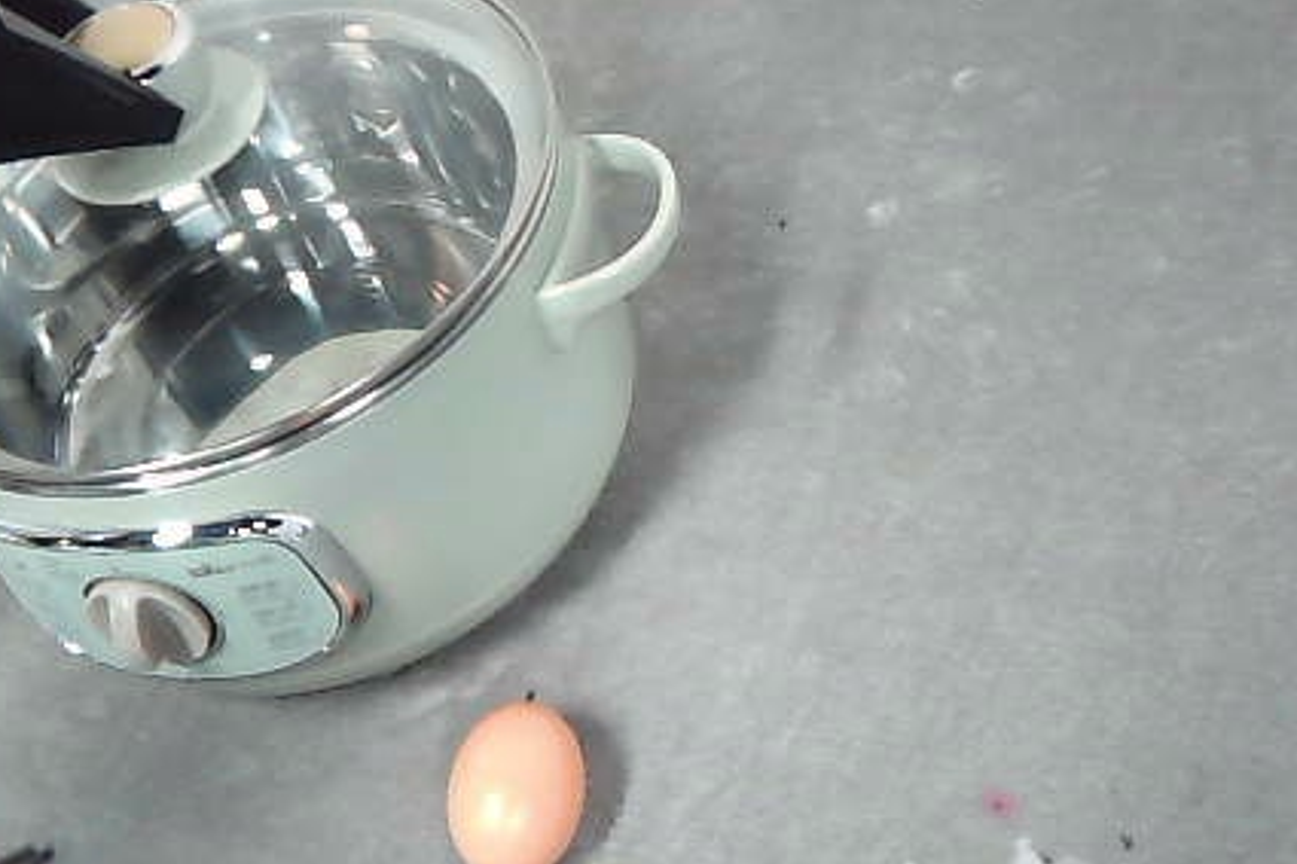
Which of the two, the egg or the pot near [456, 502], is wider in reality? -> the pot
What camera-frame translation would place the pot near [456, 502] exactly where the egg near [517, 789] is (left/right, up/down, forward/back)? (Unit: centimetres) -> right 1.9 cm, down 8.7 cm, back 0.2 cm
